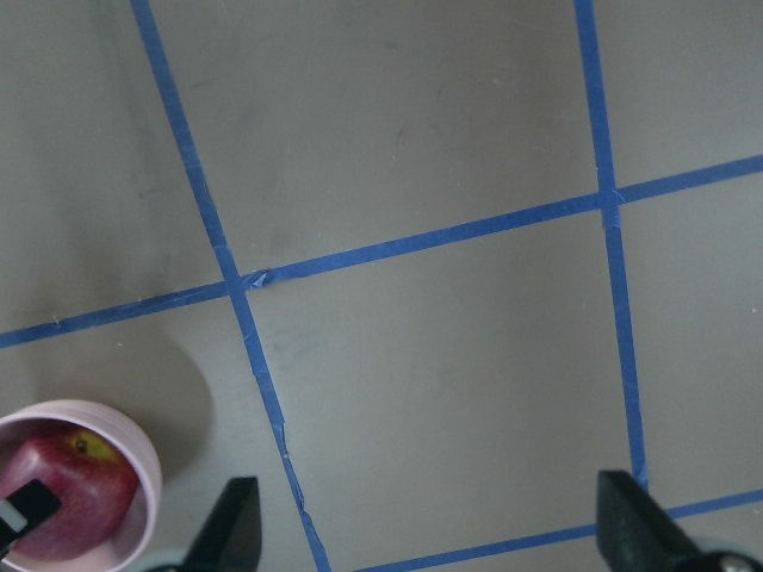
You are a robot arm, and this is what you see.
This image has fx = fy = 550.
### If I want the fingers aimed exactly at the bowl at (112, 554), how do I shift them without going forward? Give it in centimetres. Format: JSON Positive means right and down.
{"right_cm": -18.0, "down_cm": 12.5}

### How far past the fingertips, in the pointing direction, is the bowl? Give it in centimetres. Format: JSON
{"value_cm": 16.5}

